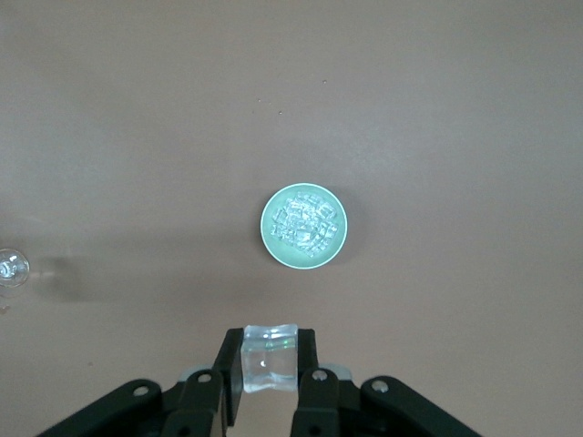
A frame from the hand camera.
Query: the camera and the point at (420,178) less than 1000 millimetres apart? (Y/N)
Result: Y
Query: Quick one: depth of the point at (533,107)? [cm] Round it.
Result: The depth is 57 centimetres.
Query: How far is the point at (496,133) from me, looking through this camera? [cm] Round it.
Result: It's roughly 57 centimetres from the lens.
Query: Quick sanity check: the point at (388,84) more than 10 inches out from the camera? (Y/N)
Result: Y
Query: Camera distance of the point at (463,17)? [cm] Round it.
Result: Approximately 56 centimetres.
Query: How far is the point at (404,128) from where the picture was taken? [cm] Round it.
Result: Somewhere near 58 centimetres.
